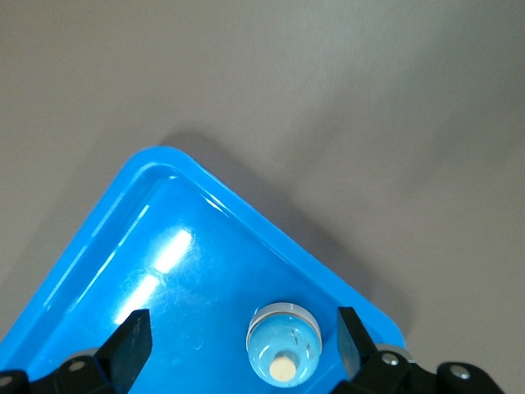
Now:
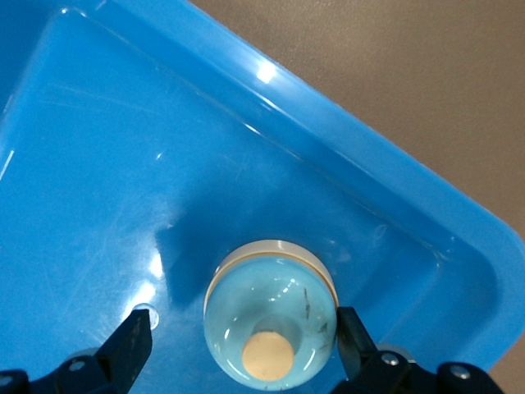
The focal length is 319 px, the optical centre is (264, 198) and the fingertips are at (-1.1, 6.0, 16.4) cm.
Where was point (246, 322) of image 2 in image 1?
[271, 350]
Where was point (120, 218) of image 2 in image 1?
[194, 288]
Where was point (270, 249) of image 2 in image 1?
[286, 309]
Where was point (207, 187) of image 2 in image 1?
[246, 277]
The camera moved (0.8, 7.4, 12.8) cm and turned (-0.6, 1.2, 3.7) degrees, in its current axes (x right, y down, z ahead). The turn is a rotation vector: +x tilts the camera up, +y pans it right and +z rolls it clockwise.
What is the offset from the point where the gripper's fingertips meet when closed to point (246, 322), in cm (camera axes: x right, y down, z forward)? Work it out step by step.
Same point in image 1: (271, 350)
Lens distortion: too large to triangulate
Depth by eye: about 12.7 cm
Right of the camera = (x - centre x) * depth / focal length = (246 - 264) * 12.7 / 319 = -0.7 cm
Down from the camera = (y - centre y) * depth / focal length = (322 - 198) * 12.7 / 319 = 4.9 cm
From the fingertips = (right, down, depth) - fingertips = (-0.7, 4.9, 12.7) - (-1.1, 6.0, 16.4) = (0.4, -1.1, -3.7) cm
Would closing now pinch that exact spot? maybe
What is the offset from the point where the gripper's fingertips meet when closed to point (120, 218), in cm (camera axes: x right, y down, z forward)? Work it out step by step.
Same point in image 1: (194, 288)
Lens distortion: small
With the camera's turn undone = (194, 288) rotated by (0.6, -1.2, -3.7) degrees = (193, 289)
Shift in x = 193 - 120 = 73 px
Pixels from centre = 193 - 264 = -71 px
Depth = (focal length * move right - pixels from centre * move ahead) / shift = (319 * 0.8 - (-71) * 12.8) / 73 = (255.2 - (-908.8)) / 73 = 1164 / 73 = 15.9 cm
Right of the camera = (x - centre x) * depth / focal length = (120 - 264) * 15.9 / 319 = -7.2 cm
Down from the camera = (y - centre y) * depth / focal length = (218 - 198) * 15.9 / 319 = 1.0 cm
From the fingertips = (right, down, depth) - fingertips = (-7.2, 1.0, 15.9) - (-1.1, 6.0, 16.4) = (-6.1, -5.0, -0.5) cm
Would closing now pinch that exact spot? no
